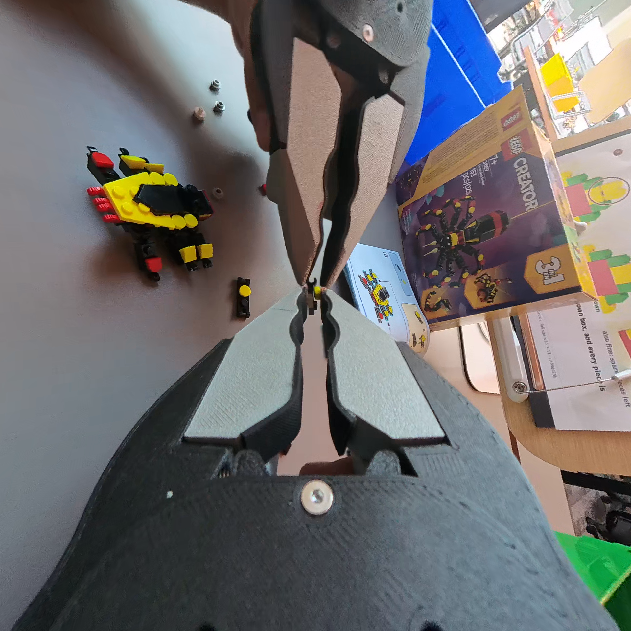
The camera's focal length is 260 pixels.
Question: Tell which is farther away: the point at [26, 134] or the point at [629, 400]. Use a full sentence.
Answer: As for the point at [26, 134] and the point at [629, 400], the farther away is the point at [629, 400].

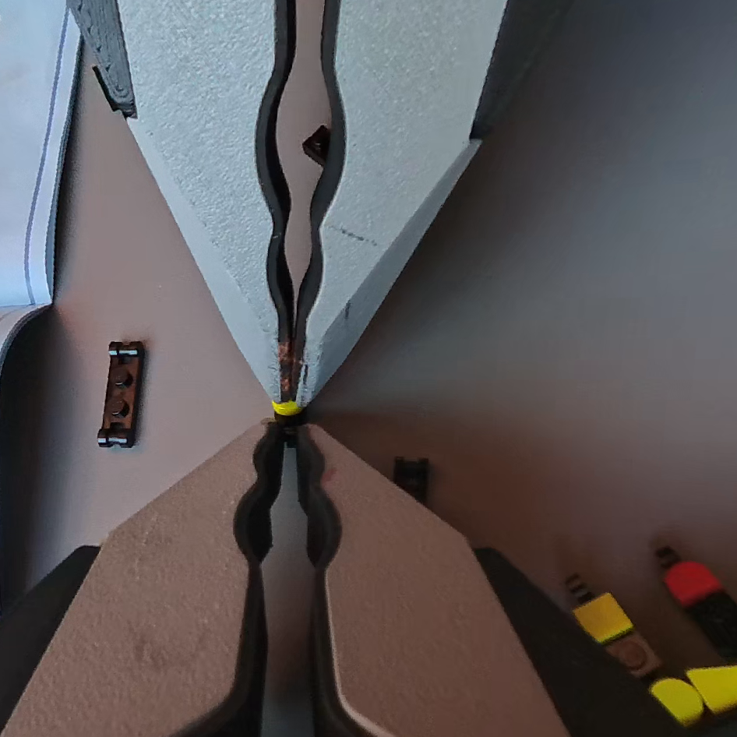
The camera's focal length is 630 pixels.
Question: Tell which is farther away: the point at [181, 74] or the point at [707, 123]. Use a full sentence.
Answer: As for the point at [181, 74] and the point at [707, 123], the farther away is the point at [707, 123].

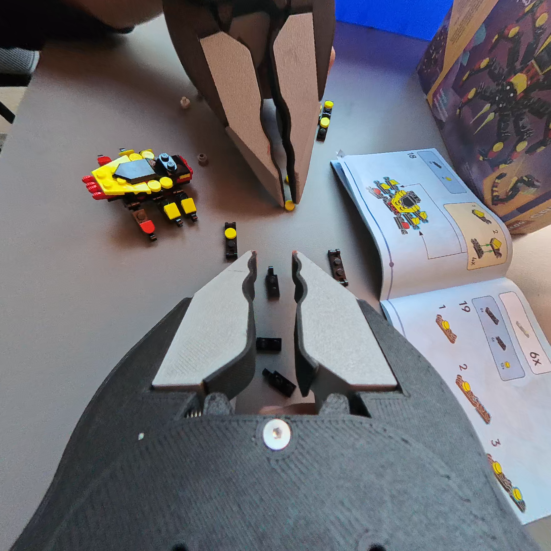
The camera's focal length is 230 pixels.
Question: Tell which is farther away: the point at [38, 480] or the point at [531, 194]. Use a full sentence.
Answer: As for the point at [38, 480] and the point at [531, 194], the farther away is the point at [531, 194].

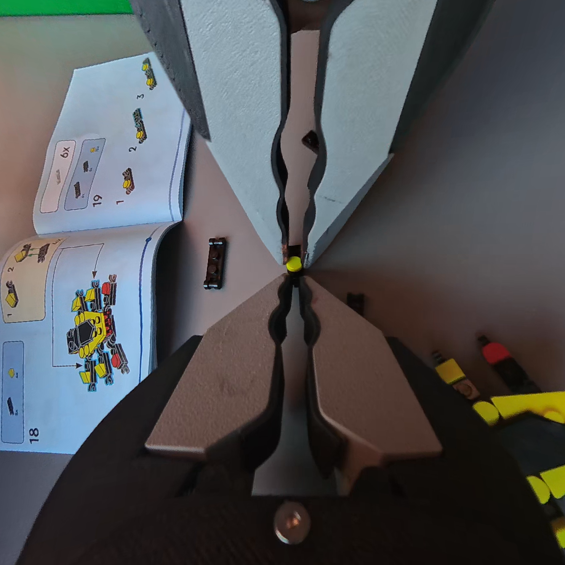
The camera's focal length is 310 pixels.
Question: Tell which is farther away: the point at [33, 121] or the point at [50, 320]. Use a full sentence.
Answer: As for the point at [33, 121] and the point at [50, 320], the farther away is the point at [33, 121].

